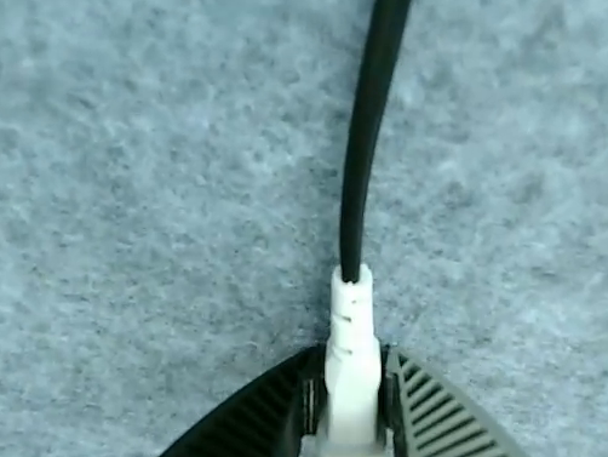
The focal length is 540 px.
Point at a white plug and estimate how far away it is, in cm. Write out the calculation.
Location: (351, 433)
Edges: (325, 368), (381, 366)
Size in the image = √((381 − 325)² + (368 − 366)²) = 56 px
Actual size ≈ 1.1 cm
Depth = focal length × actual size / size in the image = 540 × 1.1 / 56 = 10.6 cm
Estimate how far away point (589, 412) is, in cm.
12.5
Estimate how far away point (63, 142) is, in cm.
9.4
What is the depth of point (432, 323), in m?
0.112
